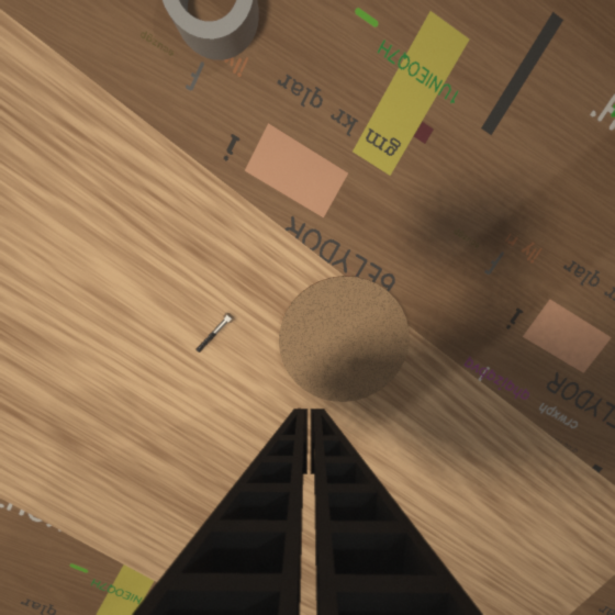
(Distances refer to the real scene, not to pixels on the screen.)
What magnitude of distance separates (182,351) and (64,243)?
100 millimetres

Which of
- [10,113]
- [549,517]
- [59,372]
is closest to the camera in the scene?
[10,113]

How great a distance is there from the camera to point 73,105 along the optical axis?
181mm

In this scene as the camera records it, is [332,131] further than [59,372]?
No

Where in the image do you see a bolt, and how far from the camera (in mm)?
(215,331), 205 mm

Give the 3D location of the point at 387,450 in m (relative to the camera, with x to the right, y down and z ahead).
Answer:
(0.060, 0.107, 0.232)

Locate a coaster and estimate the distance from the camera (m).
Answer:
(344,338), 0.210 m

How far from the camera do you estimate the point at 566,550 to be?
256 mm

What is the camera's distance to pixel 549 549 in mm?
255

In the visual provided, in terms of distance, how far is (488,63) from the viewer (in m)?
0.18

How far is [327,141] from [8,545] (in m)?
0.38

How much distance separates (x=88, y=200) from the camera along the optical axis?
192mm

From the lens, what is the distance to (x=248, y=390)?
220 mm

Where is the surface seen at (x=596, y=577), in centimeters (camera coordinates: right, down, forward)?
(24.4, 22.8, 26.2)

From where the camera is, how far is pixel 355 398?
219 mm

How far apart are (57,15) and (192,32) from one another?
83mm

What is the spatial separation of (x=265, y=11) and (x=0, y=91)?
0.520 ft

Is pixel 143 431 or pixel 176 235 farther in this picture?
pixel 143 431

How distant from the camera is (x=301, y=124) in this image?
18.6cm
